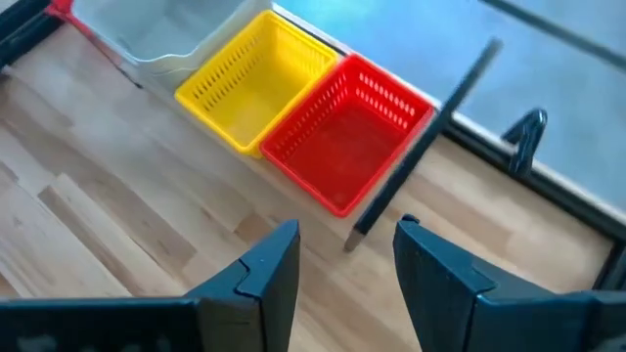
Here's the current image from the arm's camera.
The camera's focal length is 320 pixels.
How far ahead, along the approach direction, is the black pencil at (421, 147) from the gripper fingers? 5.8 inches
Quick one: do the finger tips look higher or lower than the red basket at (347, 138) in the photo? Lower
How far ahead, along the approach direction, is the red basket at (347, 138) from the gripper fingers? 11.6 inches
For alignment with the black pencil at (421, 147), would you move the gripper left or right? Right
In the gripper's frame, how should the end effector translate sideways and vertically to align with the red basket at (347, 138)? Right 1.0 inches, then down 1.5 inches
